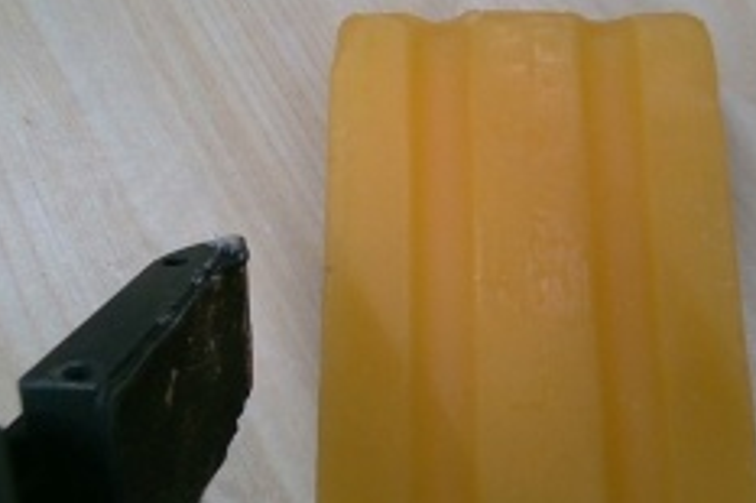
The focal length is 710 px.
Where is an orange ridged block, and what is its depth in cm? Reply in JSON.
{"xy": [540, 446], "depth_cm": 11.3}
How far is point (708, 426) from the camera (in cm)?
11.5
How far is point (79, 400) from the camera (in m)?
0.061
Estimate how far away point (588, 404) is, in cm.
11.5
